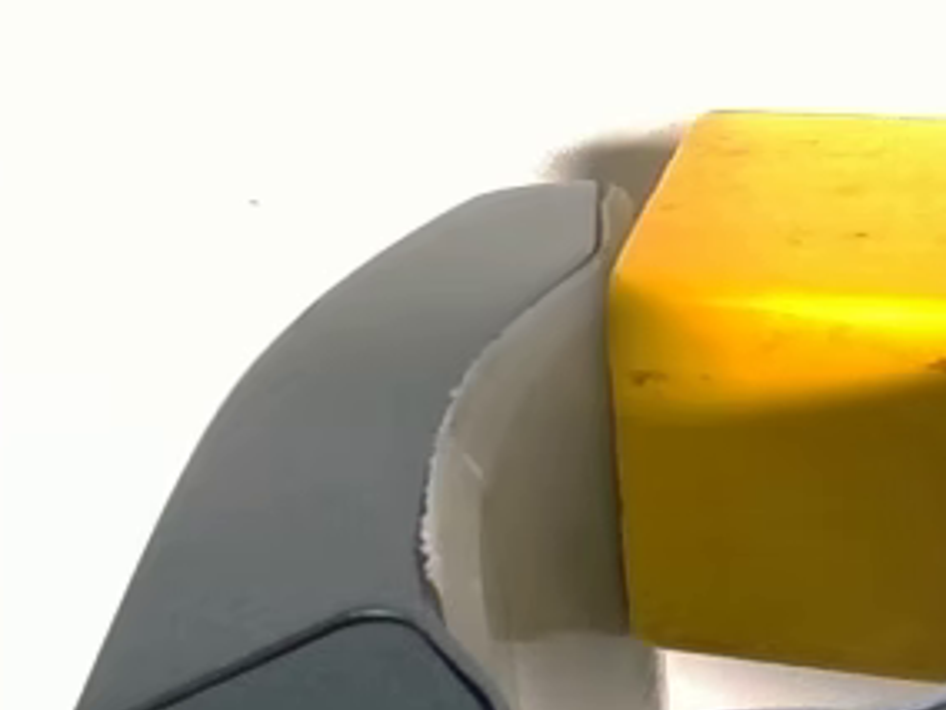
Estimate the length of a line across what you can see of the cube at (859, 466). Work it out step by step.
True size: about 5.3 cm
Endpoints: (859, 115), (859, 671)
Size in pixels = 671 - 115 = 556 px
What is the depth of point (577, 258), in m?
0.10
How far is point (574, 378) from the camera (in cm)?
10.3
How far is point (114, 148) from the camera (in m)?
0.16
